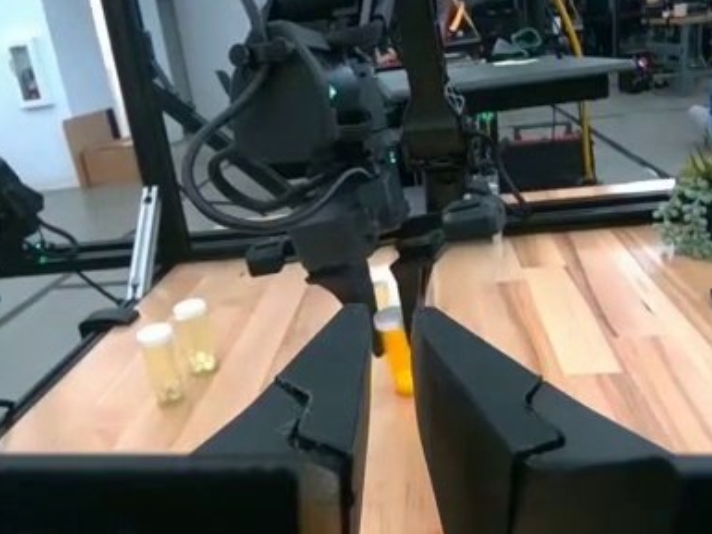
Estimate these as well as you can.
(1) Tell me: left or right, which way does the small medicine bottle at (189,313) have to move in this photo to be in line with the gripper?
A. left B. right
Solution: B
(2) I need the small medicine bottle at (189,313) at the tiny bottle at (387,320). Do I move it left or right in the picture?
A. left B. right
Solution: B
